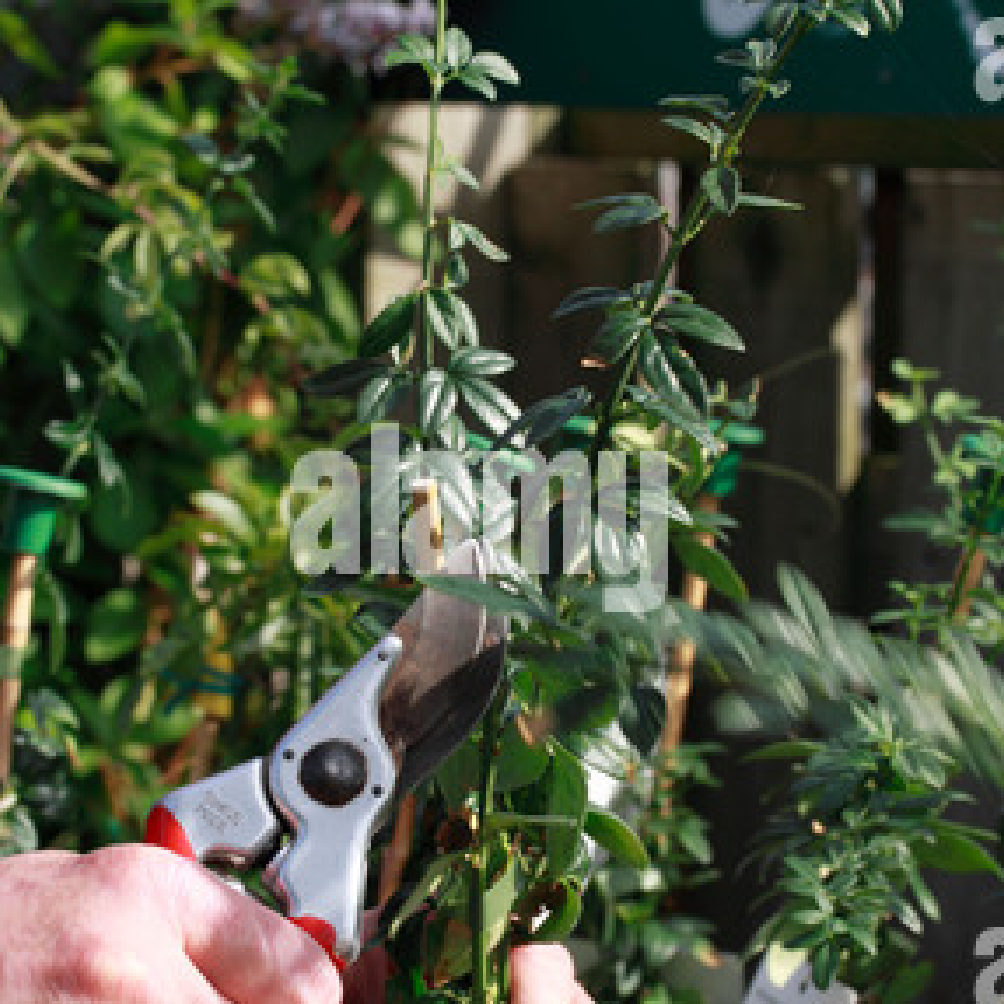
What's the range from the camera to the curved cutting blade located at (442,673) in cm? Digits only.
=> 71.9
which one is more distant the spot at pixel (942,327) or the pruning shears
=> spot at pixel (942,327)
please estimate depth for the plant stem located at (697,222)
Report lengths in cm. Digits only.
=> 74.1
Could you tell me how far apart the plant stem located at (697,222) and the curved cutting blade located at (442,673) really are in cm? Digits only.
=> 13.9
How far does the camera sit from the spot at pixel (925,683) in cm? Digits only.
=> 56.2
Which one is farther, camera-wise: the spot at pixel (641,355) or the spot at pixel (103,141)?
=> spot at pixel (103,141)
